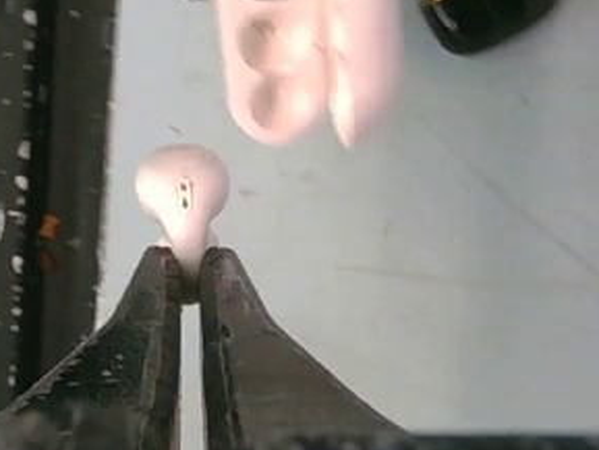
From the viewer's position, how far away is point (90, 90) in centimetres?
35.9

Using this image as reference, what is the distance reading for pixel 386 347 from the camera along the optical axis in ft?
1.241

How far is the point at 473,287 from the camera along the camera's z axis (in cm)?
37.9

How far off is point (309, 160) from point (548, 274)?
10.8cm

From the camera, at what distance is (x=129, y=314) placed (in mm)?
111

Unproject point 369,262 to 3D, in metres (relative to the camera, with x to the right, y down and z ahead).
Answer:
(0.027, 0.015, 0.374)

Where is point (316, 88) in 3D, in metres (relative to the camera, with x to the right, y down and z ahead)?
(0.003, -0.032, 0.206)

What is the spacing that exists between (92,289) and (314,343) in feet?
0.311

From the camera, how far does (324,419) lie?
0.268ft

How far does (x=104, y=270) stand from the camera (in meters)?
0.365

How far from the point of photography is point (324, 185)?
0.369 metres

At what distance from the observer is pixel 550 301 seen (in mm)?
383

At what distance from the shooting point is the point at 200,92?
0.360 meters

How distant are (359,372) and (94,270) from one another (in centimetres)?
11.8

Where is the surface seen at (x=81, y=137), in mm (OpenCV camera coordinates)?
(-91, -36, 362)
